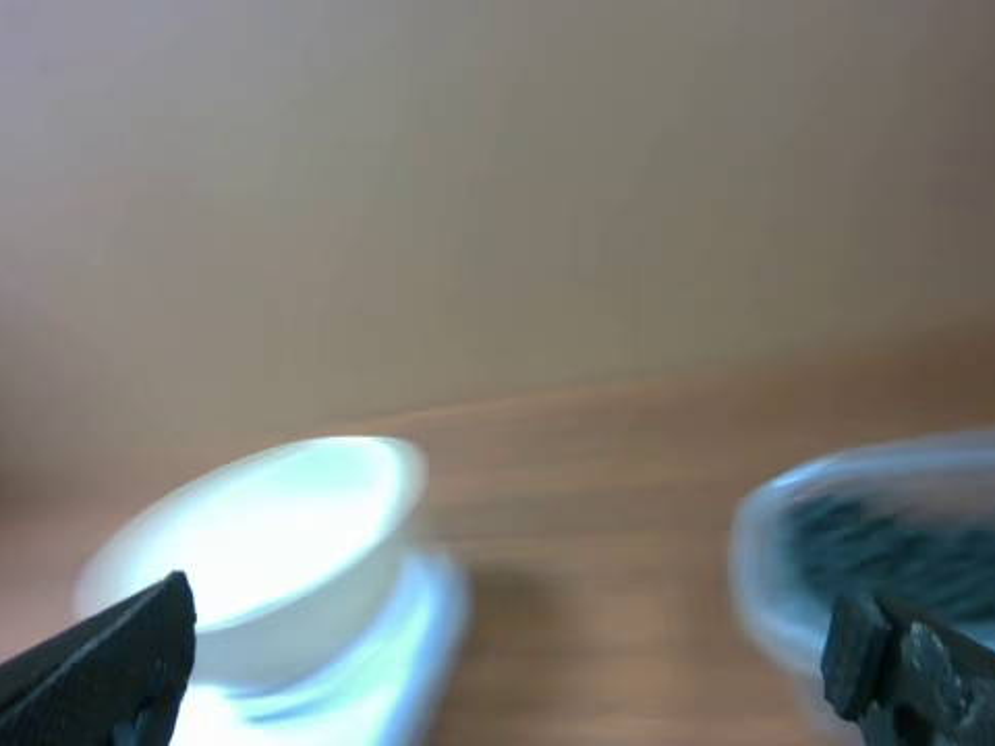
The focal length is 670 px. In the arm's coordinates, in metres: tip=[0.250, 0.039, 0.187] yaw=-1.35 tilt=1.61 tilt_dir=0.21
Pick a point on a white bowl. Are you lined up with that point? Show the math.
White bowl: at (282, 531)
Going straight down, the gripper lands: below the image
Error right in the image ≈ -0.198 m
Error up in the image ≈ 0.285 m
Image right, in the arm's axes = (cos(yaw), sin(yaw)) = (cos(-1.35), sin(-1.35)) = (0.219, -0.976)
Image up, in the arm's axes = (-sin(yaw), cos(yaw)) = (0.976, 0.219)
Move = error right * image right + error up * image up = -0.198 * (0.219, -0.976) + 0.285 * (0.976, 0.219) = (0.235, 0.256) m
Goal = tip + move = (0.250, 0.039) + (0.235, 0.256) = (0.485, 0.295) m
Distance to move = sqrt(0.235^2 + 0.256^2) = 0.348 m
Lined up (within 0.02 m)? 0.348 >= 0.02, so no
